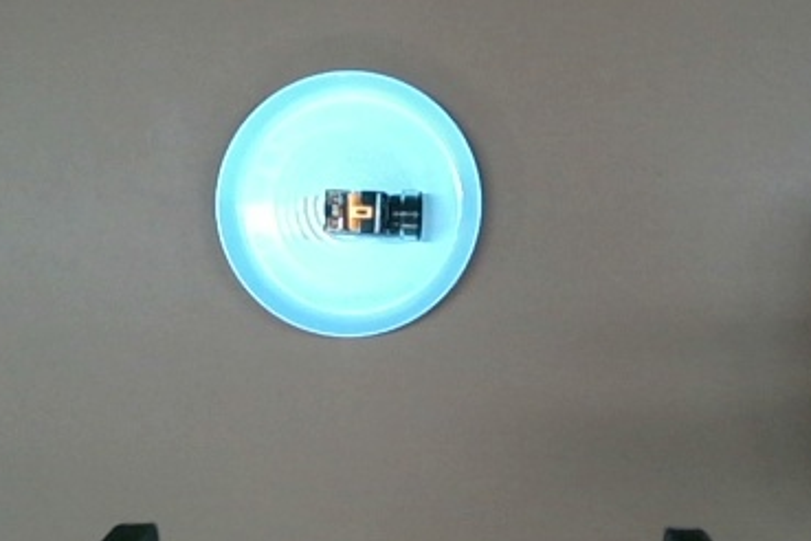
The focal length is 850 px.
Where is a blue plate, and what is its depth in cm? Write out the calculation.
Pixel: (282, 278)
Opposite edges: (216, 204), (482, 204)
Apparent size = 482 - 216 = 266 px
True size ≈ 18.7 cm
Distance from the camera = focal length * true size / apparent size = 850 * 18.7 / 266 = 59.8 cm
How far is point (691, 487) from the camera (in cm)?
61.3
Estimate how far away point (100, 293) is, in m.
0.611
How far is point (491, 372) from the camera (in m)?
0.613
